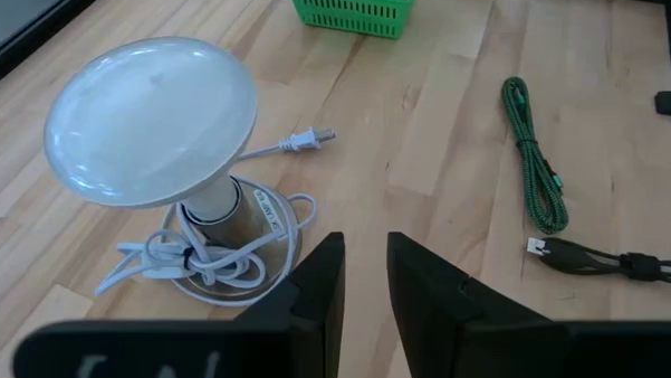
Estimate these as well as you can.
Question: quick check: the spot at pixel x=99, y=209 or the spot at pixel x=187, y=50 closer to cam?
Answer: the spot at pixel x=187, y=50

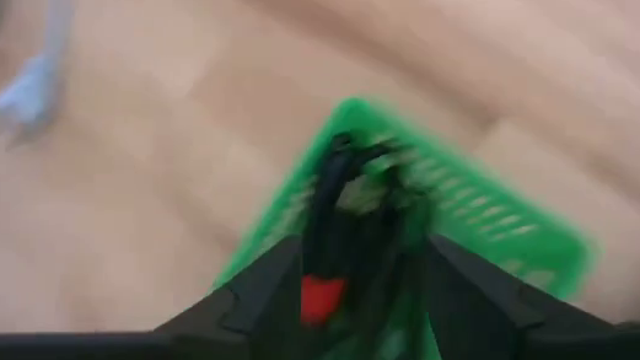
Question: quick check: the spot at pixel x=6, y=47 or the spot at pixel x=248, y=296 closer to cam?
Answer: the spot at pixel x=248, y=296

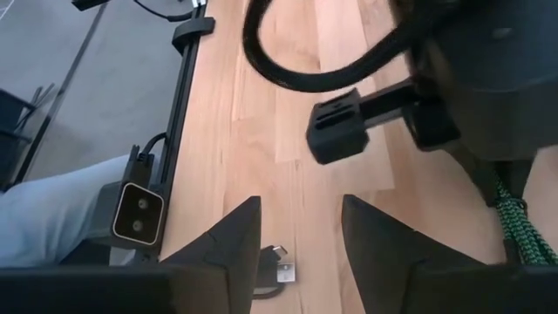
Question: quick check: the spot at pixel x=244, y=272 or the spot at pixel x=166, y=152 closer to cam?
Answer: the spot at pixel x=244, y=272

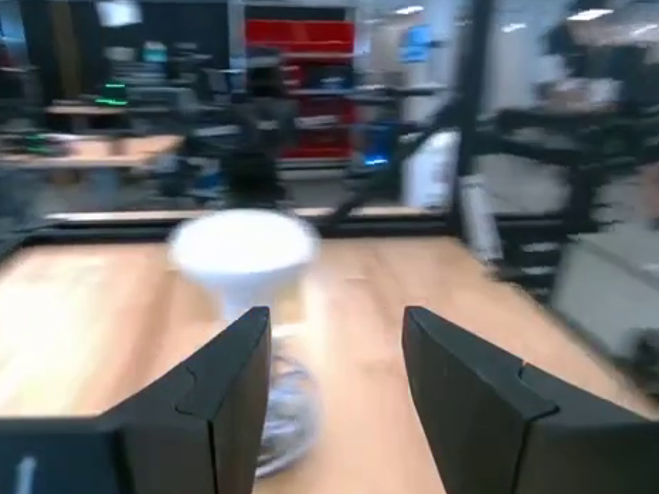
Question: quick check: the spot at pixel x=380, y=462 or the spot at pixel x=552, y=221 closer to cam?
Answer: the spot at pixel x=380, y=462

